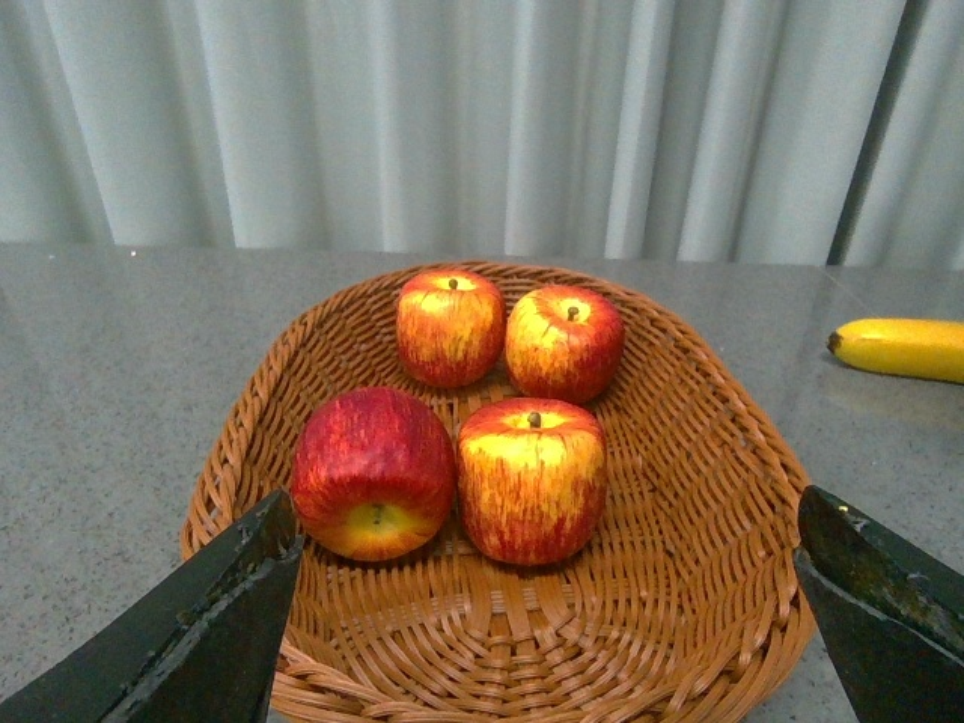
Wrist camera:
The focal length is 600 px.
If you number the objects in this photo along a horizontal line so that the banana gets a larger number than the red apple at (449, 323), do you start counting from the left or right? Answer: Left
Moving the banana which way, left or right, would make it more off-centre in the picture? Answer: Right
